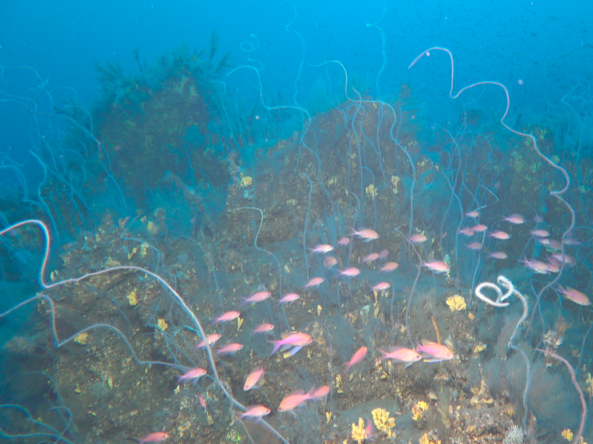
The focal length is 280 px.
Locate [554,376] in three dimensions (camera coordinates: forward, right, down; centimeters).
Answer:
(293, 283, 169)

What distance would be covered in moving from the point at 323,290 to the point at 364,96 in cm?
648

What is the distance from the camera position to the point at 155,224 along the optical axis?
685cm

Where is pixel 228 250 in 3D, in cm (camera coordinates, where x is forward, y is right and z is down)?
(619, -150, 63)

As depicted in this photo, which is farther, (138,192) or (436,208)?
(138,192)

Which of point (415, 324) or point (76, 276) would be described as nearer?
point (415, 324)

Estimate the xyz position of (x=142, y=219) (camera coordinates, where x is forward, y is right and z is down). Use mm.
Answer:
(7190, -3948, -59)

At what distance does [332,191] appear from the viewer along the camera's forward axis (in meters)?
7.55

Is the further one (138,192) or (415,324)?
(138,192)

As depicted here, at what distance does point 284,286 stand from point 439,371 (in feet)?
9.09

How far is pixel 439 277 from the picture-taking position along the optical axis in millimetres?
5534

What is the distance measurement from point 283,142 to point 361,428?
7.21 metres

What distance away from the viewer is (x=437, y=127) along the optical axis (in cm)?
1082

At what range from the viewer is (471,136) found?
30.1ft

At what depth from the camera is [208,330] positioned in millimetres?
4542

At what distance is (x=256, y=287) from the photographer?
5121 millimetres

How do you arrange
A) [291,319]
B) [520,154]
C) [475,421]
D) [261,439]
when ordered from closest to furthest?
[475,421] < [261,439] < [291,319] < [520,154]

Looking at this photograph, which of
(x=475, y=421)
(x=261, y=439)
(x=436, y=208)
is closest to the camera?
(x=475, y=421)

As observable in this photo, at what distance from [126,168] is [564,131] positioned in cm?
1378

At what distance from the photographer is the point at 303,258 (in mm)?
5769

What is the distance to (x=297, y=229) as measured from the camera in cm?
648

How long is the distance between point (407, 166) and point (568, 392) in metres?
5.84

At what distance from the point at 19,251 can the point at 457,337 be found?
9.12 meters
